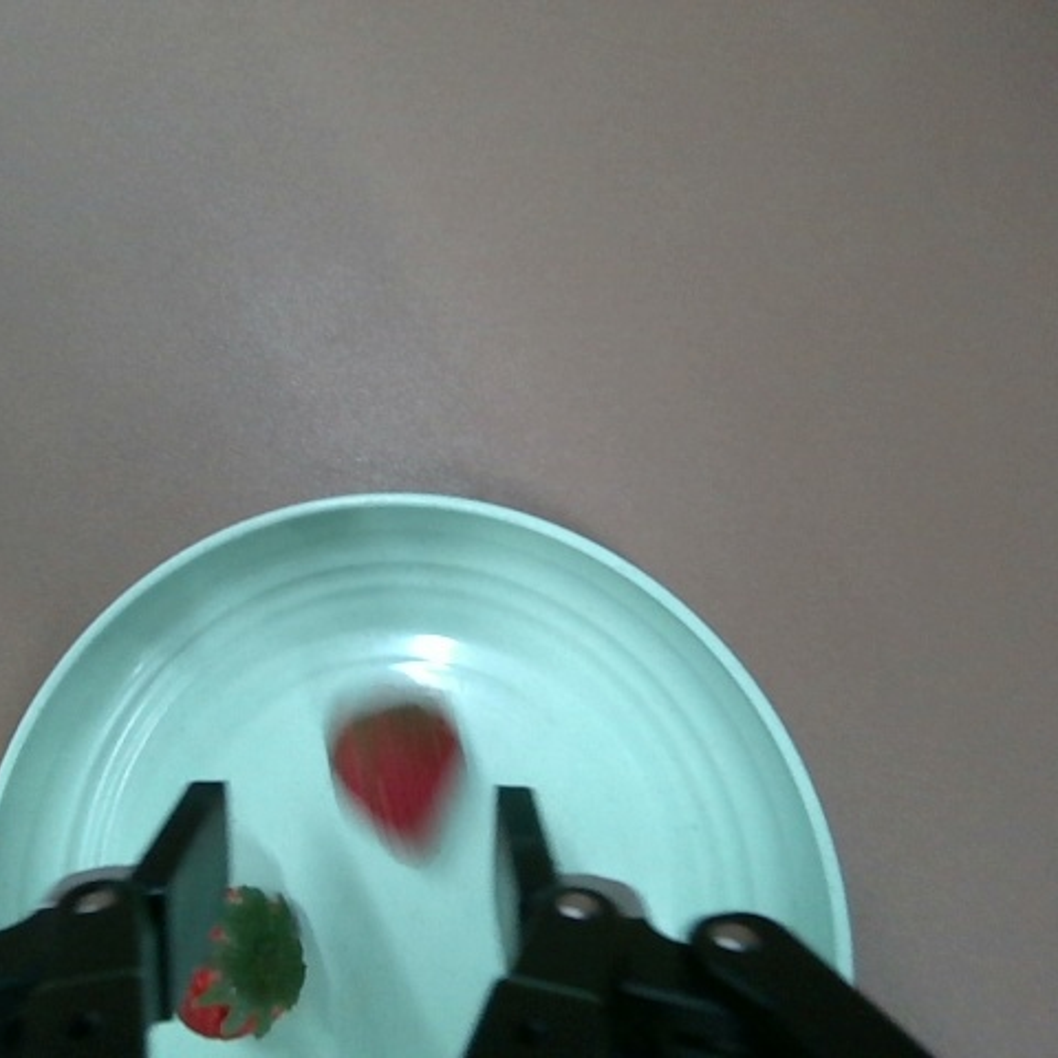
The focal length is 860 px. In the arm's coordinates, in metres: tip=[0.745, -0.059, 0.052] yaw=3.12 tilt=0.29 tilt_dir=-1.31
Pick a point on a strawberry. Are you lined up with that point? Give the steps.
Strawberry: at (397, 759)
Spot straight below the gripper: (386, 827)
Gap right in the image ≈ 0.003 m
Gap up in the image ≈ 0.016 m
Image right, in the arm's axes = (cos(yaw), sin(yaw)) = (cos(3.12), sin(3.12)) = (-1.000, 0.022)
Image up, in the arm's axes = (-sin(yaw), cos(yaw)) = (-0.022, -1.000)
Move = gap right * image right + gap up * image up = 0.003 * (-1.000, 0.022) + 0.016 * (-0.022, -1.000) = (-0.003, -0.016) m
New position = tip + move = (0.745, -0.059) + (-0.003, -0.016) = (0.742, -0.075) m
Distance to move = sqrt((-0.003)^2 + (-0.016)^2) = 0.016 m
Lined up (within 0.02 m)? 0.016 < 0.02, so yes
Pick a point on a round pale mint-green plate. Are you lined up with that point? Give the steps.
Round pale mint-green plate: at (594, 695)
Spot straight below the gripper: (386, 827)
Gap right in the image ≈ 0.051 m
Gap up in the image ≈ 0.030 m
Image right, in the arm's axes = (cos(yaw), sin(yaw)) = (cos(3.12), sin(3.12)) = (-1.000, 0.022)
Image up, in the arm's axes = (-sin(yaw), cos(yaw)) = (-0.022, -1.000)
Move = gap right * image right + gap up * image up = 0.051 * (-1.000, 0.022) + 0.030 * (-0.022, -1.000) = (-0.052, -0.029) m
New position = tip + move = (0.745, -0.059) + (-0.052, -0.029) = (0.693, -0.088) m
Distance to move = sqrt((-0.052)^2 + (-0.029)^2) = 0.060 m
Lined up (within 0.02 m)? 0.060 >= 0.02, so no
